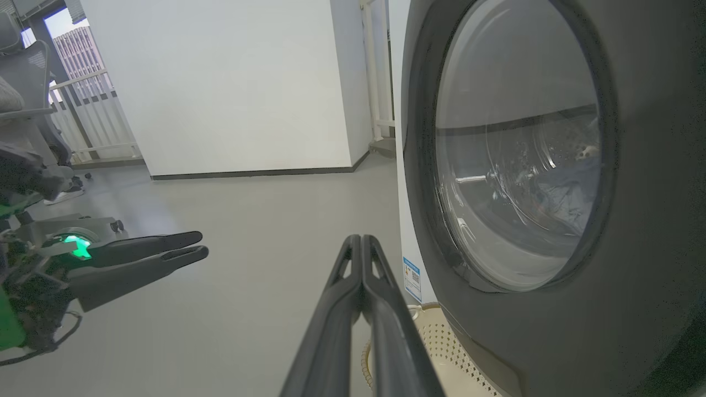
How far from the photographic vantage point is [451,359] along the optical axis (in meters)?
0.529

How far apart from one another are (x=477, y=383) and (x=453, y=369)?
1.88 inches

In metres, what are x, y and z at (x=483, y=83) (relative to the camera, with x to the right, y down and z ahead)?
(0.185, -0.159, 0.378)

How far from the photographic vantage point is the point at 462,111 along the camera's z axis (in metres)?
0.409

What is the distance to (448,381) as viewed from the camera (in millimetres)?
505

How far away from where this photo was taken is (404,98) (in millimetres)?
439

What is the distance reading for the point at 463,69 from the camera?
38.0 cm

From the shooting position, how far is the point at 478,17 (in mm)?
335

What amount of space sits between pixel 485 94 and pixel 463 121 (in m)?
0.047

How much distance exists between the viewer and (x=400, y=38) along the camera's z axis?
444 mm

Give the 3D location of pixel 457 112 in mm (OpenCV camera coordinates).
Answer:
(160, -129, 413)

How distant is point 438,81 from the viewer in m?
0.412
